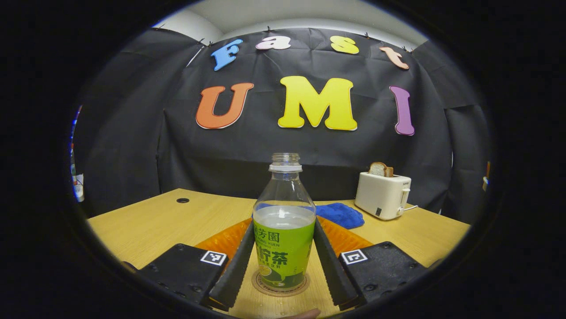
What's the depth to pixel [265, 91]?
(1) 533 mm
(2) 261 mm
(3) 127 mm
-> 1
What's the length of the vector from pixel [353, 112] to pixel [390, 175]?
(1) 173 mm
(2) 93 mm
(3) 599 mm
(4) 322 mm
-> 4
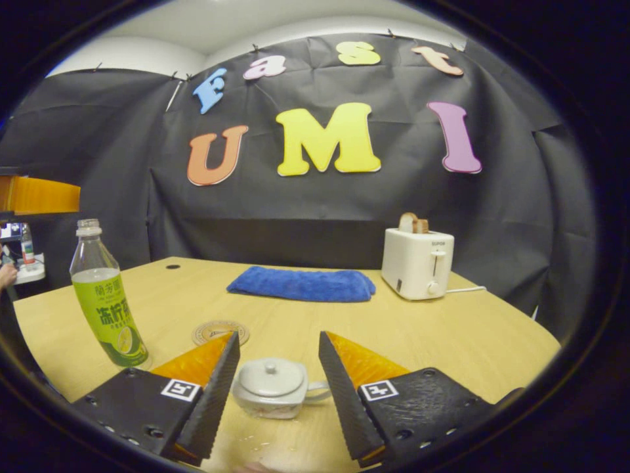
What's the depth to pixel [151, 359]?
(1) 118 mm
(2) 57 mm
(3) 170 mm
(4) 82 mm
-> 3
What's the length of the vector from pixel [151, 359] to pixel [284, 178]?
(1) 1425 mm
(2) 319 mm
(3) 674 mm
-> 3
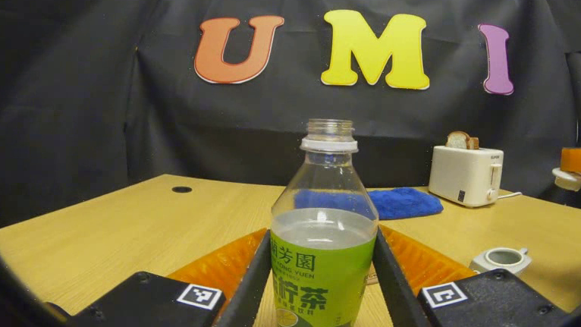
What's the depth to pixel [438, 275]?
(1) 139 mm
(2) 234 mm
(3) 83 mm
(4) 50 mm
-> 3
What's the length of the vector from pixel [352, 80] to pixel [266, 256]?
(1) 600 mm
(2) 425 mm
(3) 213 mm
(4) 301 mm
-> 1
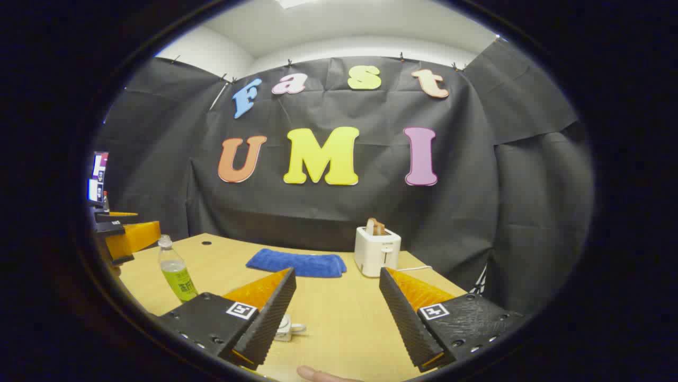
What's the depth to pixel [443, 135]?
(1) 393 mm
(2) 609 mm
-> 2
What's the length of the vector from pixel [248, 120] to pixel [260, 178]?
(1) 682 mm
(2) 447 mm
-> 2
